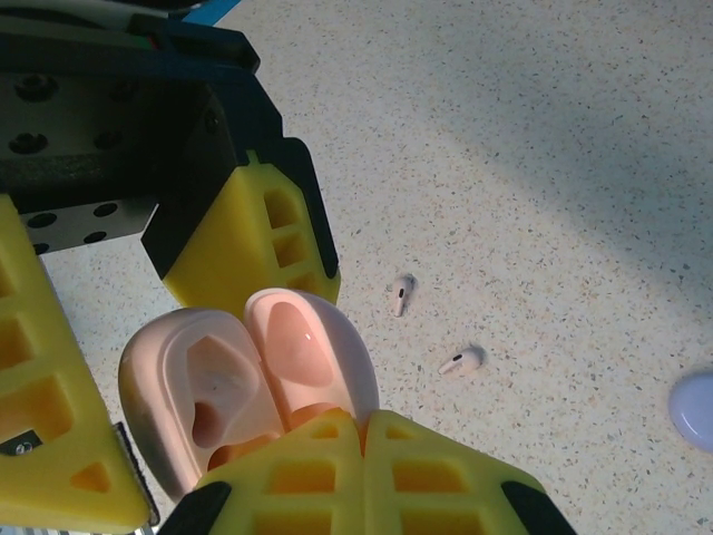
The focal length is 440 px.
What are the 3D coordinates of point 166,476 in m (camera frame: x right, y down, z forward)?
(-0.037, 0.040, 0.084)

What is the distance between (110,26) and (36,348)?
0.071 metres

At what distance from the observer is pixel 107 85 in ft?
0.283

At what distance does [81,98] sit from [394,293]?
0.301 m

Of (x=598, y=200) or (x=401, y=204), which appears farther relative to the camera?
(x=401, y=204)

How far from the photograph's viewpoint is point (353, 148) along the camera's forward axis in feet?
1.443

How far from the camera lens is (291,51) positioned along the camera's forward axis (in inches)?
20.40

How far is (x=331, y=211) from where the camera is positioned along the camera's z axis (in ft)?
1.382

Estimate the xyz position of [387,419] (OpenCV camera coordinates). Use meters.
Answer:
(0.006, 0.029, 0.084)

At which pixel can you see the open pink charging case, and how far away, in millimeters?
[255, 379], 92 millimeters

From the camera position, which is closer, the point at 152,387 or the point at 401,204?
the point at 152,387

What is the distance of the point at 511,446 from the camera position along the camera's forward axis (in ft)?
1.006

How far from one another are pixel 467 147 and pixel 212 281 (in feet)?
1.105

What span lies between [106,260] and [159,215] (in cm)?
43.0

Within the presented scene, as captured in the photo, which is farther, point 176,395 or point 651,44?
point 651,44

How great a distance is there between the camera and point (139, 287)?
0.461 metres

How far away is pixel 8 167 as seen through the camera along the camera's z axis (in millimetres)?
90

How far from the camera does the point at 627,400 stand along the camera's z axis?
29.5 cm
